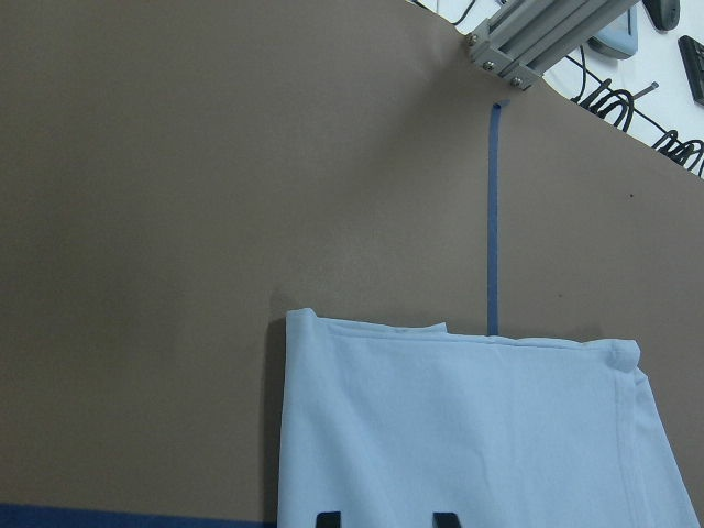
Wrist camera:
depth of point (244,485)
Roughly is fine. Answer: 0.26 meters
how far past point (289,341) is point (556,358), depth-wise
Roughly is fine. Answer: 0.10 meters
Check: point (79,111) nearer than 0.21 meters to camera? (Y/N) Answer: N
